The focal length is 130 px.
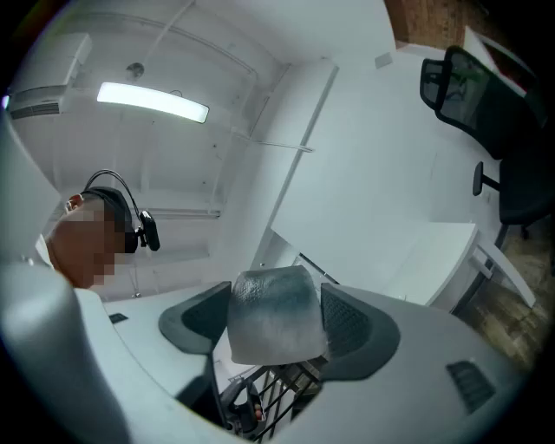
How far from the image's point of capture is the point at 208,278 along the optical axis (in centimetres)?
334.4

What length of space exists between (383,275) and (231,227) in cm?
238.6

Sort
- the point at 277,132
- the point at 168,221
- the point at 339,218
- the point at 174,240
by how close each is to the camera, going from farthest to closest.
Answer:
the point at 174,240, the point at 168,221, the point at 277,132, the point at 339,218

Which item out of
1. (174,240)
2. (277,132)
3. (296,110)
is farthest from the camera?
(174,240)

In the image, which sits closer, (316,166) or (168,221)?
(316,166)

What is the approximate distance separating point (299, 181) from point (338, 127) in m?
0.77

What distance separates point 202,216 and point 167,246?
1078 millimetres

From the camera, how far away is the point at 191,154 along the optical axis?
5.861ft

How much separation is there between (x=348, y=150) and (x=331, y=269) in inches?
49.17

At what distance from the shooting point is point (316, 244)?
140.4cm

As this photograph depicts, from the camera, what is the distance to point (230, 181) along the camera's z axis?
7.807 feet

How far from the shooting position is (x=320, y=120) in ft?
4.24

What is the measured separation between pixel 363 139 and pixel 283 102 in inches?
51.49

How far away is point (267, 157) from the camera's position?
1777mm

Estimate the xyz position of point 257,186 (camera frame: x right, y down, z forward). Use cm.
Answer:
(-26.3, -50.2, 191.7)

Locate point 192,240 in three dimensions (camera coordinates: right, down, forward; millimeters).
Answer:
(-1922, 469, 2705)

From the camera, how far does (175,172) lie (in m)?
1.77

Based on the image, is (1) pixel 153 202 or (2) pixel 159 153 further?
(1) pixel 153 202

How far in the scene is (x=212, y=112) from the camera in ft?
4.77

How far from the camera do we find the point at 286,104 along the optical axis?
59.55 inches

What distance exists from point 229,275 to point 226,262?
282 mm

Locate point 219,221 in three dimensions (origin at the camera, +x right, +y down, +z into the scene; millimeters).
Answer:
(-1199, 27, 2693)

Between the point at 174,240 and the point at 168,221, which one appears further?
the point at 174,240
